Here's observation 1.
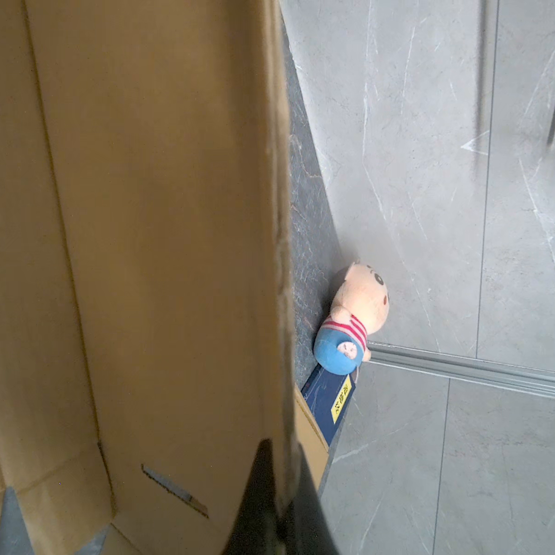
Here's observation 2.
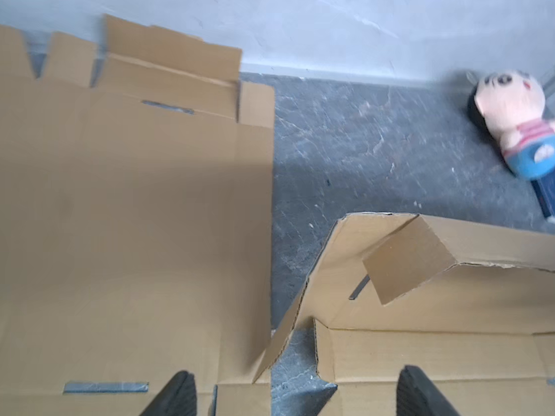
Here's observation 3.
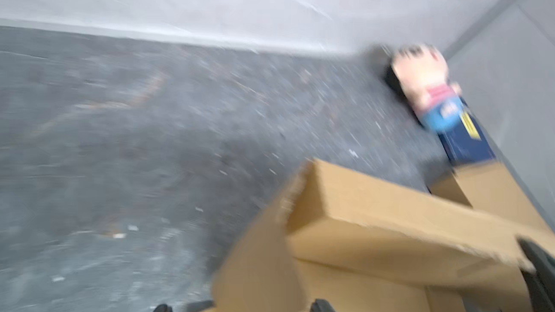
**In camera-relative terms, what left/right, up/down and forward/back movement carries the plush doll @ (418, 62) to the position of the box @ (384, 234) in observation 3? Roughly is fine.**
9 in left, 9 in down, 14 in back.

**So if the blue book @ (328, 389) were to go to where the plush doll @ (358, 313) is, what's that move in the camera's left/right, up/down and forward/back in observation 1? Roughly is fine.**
2 in right, 5 in up, 2 in back.

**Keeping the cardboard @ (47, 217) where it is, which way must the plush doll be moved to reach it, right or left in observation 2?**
Left.

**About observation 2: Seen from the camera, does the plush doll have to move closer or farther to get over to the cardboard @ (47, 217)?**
Closer.

